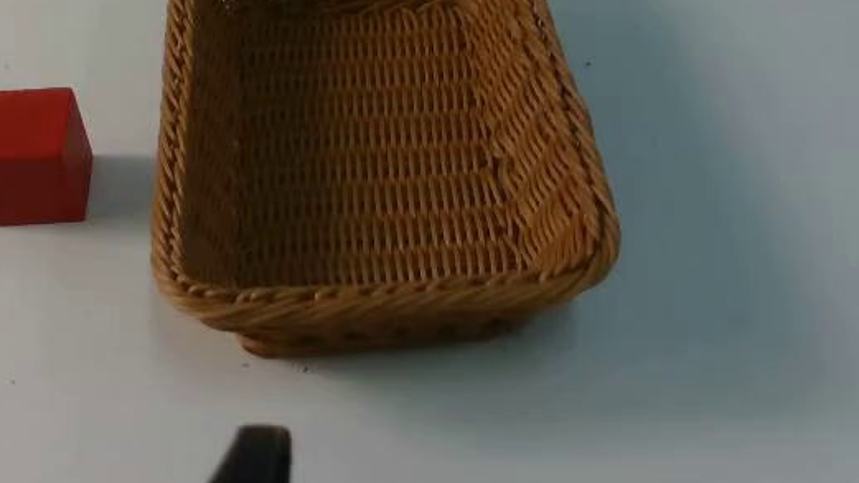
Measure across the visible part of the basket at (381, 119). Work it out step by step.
True size ≈ 20.0 cm
Edges: (159, 137), (588, 116)
Size in pixels = √((588 - 159)² + (137 - 116)²) = 430 px
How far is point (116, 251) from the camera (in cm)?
51.2
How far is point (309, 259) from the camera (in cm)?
49.2
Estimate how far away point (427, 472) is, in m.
0.426
